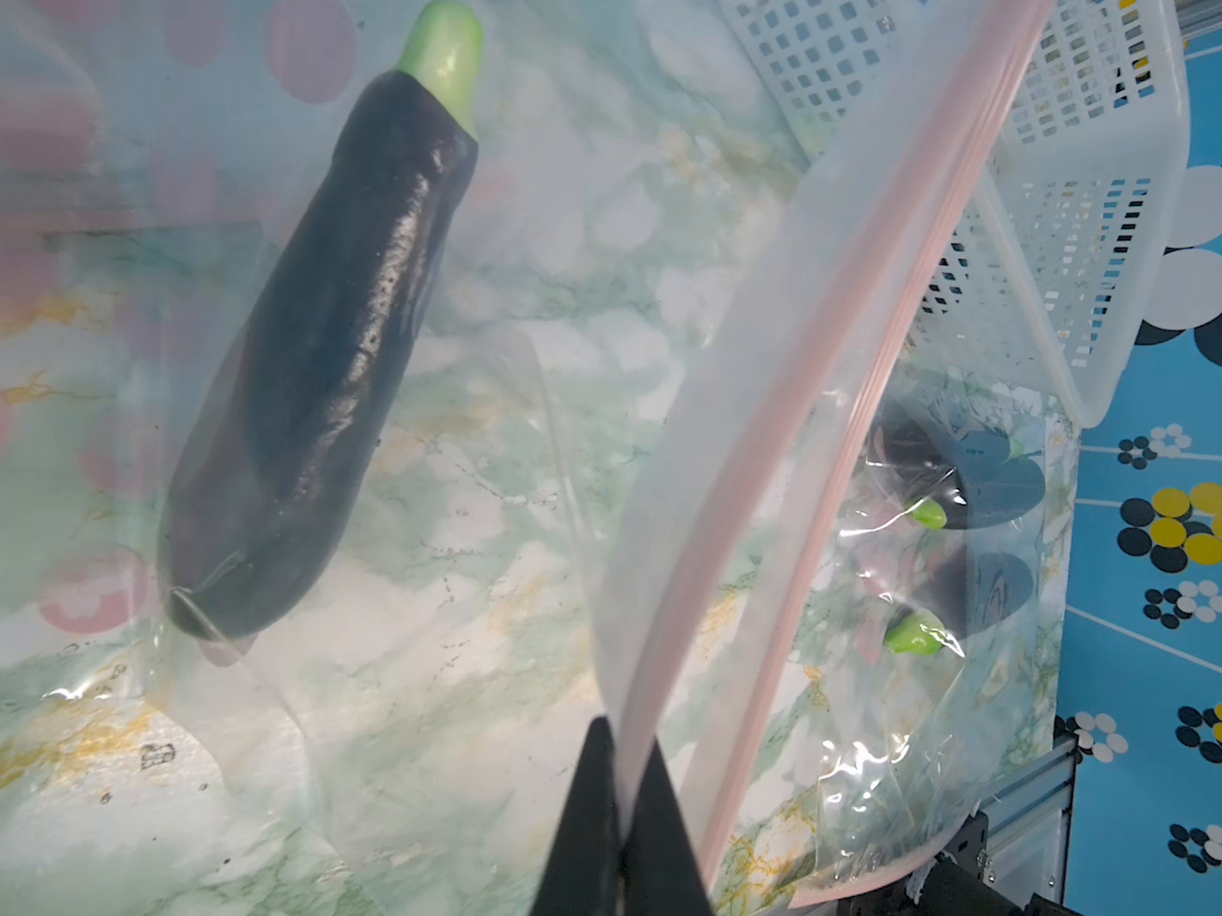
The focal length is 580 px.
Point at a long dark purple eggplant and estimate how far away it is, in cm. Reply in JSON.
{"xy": [331, 339], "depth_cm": 14.6}
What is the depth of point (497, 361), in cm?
24.8
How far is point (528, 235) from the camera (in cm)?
25.3
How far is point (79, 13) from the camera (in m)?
0.17
